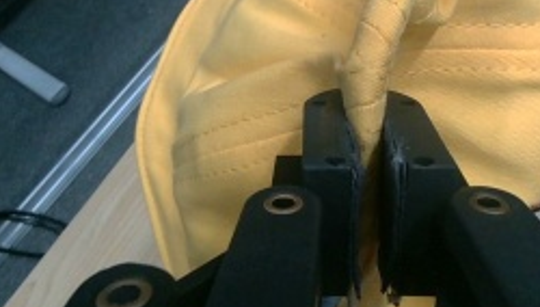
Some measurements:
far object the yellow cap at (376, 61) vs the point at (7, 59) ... the point at (7, 59)
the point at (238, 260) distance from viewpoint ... 6.3 centimetres
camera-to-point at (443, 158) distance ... 7.9 centimetres
